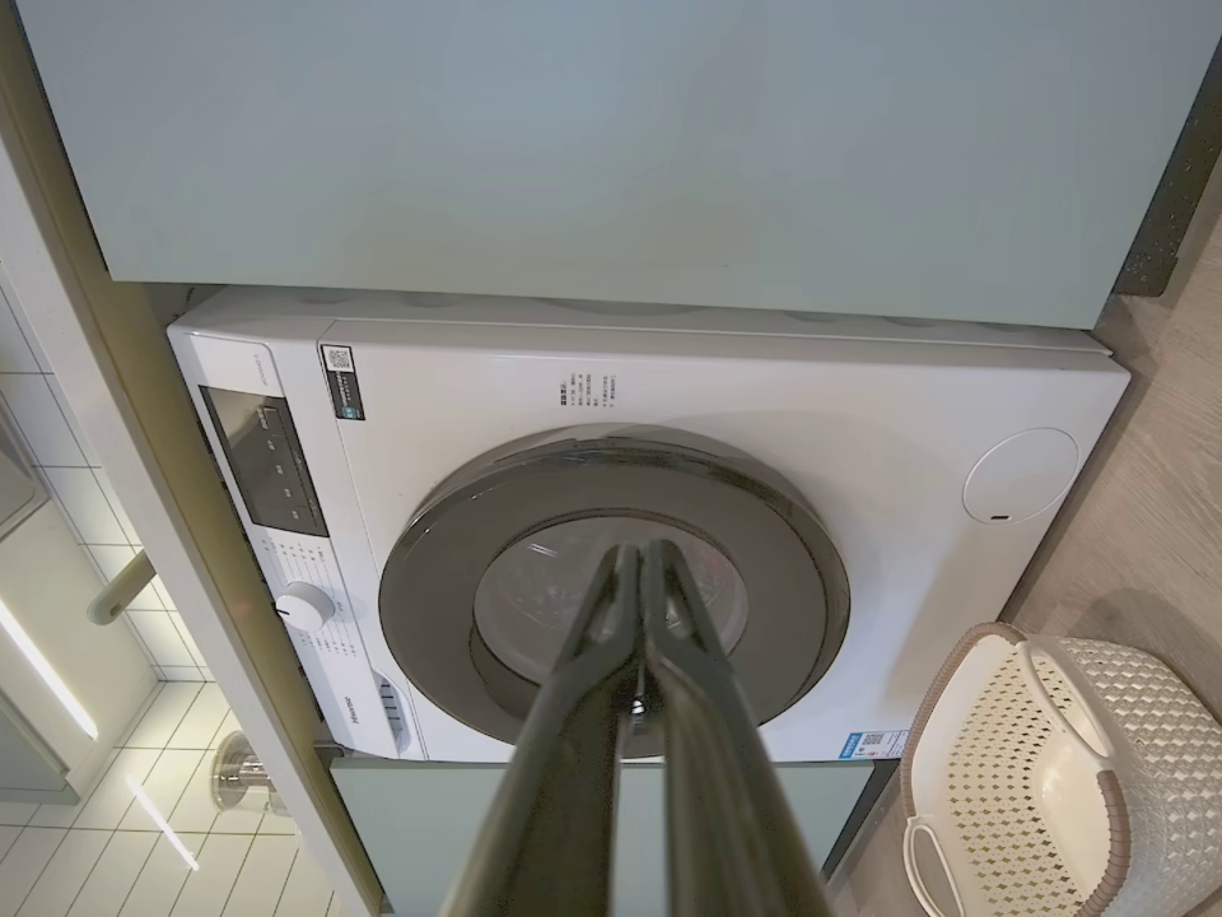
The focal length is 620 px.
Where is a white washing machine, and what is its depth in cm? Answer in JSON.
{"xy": [461, 437], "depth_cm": 53.8}
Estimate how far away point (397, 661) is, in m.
0.66
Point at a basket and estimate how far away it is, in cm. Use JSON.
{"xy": [1128, 810], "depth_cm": 38.6}
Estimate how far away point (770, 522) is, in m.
0.56
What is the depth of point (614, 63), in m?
0.40
